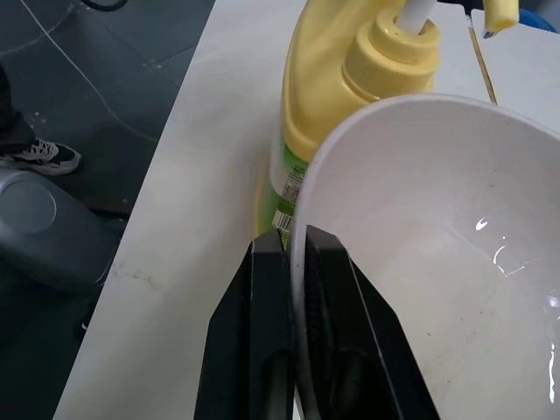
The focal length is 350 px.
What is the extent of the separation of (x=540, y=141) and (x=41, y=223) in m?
0.394

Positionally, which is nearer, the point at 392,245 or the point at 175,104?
the point at 392,245

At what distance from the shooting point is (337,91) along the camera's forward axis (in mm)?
127

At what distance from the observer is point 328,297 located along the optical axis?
2.59 inches

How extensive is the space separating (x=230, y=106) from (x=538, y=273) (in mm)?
267

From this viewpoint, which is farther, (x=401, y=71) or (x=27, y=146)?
(x=27, y=146)

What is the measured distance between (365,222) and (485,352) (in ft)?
0.219

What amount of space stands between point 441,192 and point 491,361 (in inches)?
2.65

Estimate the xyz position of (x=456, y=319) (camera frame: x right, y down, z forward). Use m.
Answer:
(0.071, 0.043, 0.135)

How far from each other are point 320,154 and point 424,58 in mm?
60

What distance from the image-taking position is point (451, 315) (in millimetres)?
136

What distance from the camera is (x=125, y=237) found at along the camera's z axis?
240mm

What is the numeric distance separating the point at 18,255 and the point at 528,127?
40.9 centimetres

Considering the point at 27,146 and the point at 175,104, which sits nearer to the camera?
the point at 175,104

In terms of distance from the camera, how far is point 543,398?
12.6cm

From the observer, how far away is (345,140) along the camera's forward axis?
0.322 ft

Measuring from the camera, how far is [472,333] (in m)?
0.133

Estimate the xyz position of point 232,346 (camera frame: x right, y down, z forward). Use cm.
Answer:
(-0.8, 2.4, 6.1)

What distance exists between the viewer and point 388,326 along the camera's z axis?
0.210 feet

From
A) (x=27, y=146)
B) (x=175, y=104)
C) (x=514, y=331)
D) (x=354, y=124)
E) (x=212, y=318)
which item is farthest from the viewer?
(x=27, y=146)

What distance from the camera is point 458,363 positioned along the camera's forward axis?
12.7cm

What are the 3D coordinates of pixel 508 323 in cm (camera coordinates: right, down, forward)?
(9.3, 4.6, 13.7)

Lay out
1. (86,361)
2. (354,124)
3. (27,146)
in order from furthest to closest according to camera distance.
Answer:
1. (27,146)
2. (86,361)
3. (354,124)
